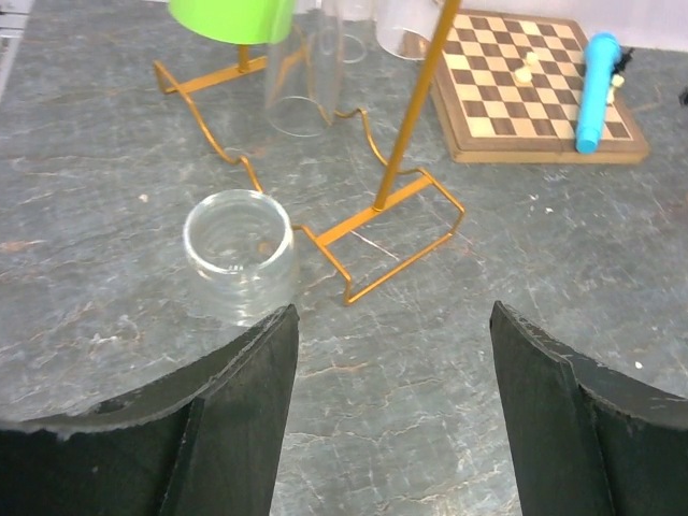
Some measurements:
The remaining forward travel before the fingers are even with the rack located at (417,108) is 238mm.
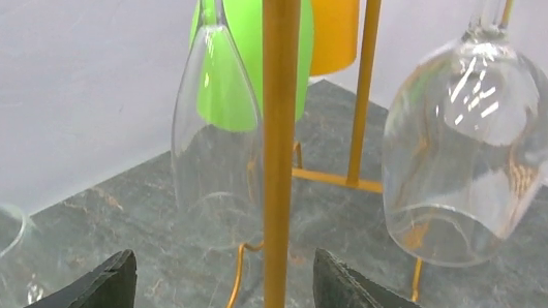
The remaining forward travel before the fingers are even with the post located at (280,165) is 26mm.
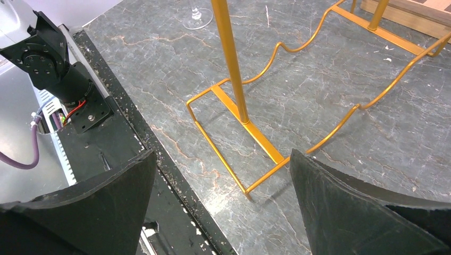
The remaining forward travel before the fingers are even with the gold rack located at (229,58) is 84mm.
